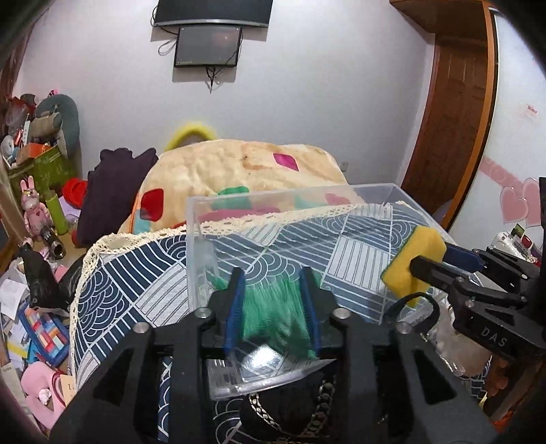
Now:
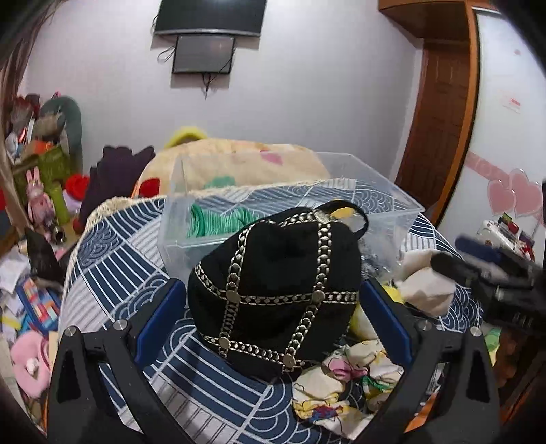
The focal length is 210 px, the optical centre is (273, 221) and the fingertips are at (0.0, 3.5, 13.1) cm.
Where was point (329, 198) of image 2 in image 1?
[368, 235]
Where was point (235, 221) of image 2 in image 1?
[272, 294]
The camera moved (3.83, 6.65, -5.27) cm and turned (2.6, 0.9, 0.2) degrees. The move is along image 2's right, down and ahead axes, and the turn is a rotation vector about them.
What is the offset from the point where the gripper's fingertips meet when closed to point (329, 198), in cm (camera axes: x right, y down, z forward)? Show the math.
Match in image 1: (368, 235)
Lens distortion: small
With the camera's turn undone = (368, 235) rotated by (-2.6, -0.9, -0.2) degrees = (364, 244)
Parallax in y = 244 - 198 = 46 px
Pixels from centre = 244 - 221 = 23 px
Depth = (focal length * move down - pixels from centre * move ahead) / parallax = (210 * 6.65 - 23 * (-5.27)) / 46 = (1396.5 - (-121.21)) / 46 = 1517.71 / 46 = 33.0 cm
Right of the camera: about 9.1 cm
Down from the camera: about -3.6 cm
Offset = (right, down, depth) - fingertips = (9.1, -3.6, 33.0) - (0.0, 3.5, 13.1) = (9.1, -7.1, 19.9) cm
Between the fingers? no
